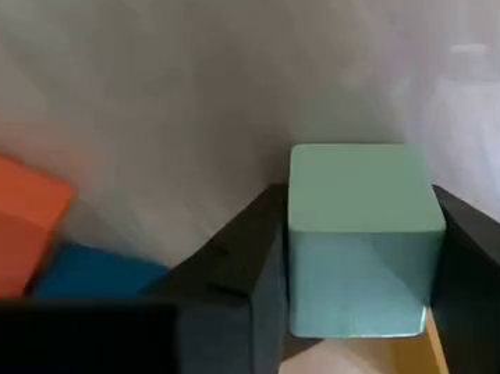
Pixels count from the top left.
Prompt: Figure out the length of the teal cube at pixel (365, 218).
Response: About 4.1 centimetres

Prompt: What distance separates the teal cube at pixel (365, 218) from the camera?
Response: About 8.5 centimetres

Prompt: Width across the teal cube at pixel (365, 218), please.
Response: About 2.8 centimetres

